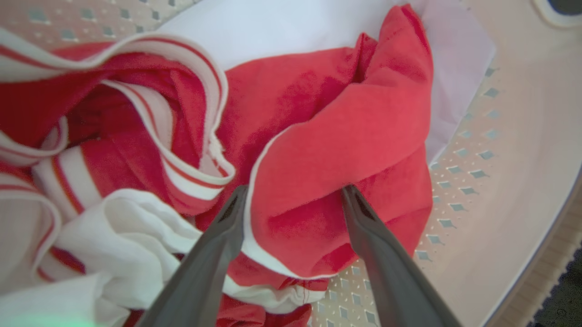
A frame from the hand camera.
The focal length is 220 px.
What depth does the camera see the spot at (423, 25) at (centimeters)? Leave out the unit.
12.5
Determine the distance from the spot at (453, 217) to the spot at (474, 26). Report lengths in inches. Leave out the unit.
4.1
